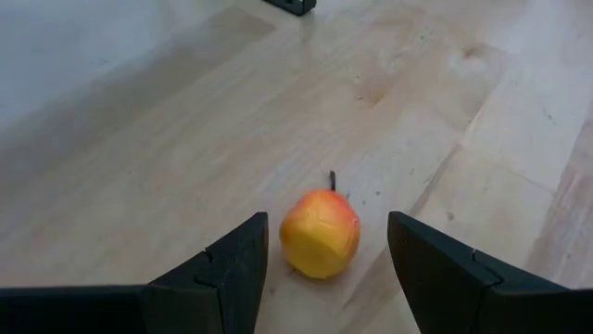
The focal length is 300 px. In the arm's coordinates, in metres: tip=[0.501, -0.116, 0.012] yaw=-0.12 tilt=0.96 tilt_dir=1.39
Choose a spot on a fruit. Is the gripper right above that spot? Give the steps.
Fruit: pixel (320, 227)
Going straight down, the gripper lands at: (326, 222)
Gap right in the image ≈ -0.003 m
Gap up in the image ≈ -0.006 m
Image right, in the arm's axes = (cos(yaw), sin(yaw)) = (cos(-0.12), sin(-0.12)) = (0.993, -0.120)
Image up, in the arm's axes = (-sin(yaw), cos(yaw)) = (0.120, 0.993)
Move = gap right · image right + gap up · image up = -0.003 · (0.993, -0.120) + (-0.006) · (0.120, 0.993) = (-0.004, -0.006) m
New position = tip + move = (0.501, -0.116) + (-0.004, -0.006) = (0.497, -0.122) m
Length of the move = √((-0.004)² + (-0.006)²) = 0.007 m
Lined up (within 0.02 m)? 0.007 < 0.02, so yes
